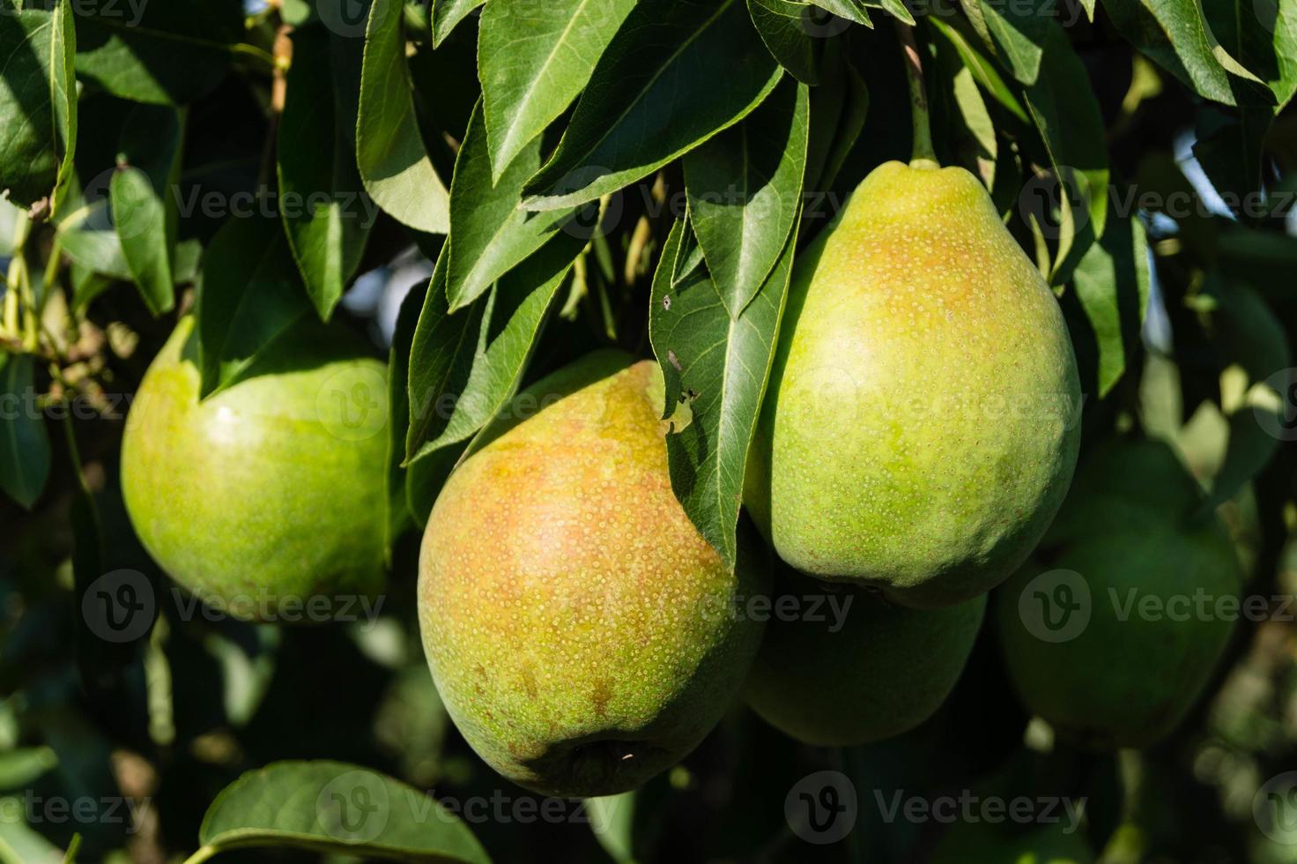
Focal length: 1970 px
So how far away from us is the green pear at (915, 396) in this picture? 41.5 cm
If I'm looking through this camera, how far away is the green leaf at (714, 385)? 43.1 cm
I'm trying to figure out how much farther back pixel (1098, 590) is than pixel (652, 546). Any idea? 14.0 cm
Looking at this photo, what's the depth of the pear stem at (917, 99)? 47.0 cm
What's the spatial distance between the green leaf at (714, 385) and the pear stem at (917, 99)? 9.4 cm
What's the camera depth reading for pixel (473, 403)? 46.0 cm
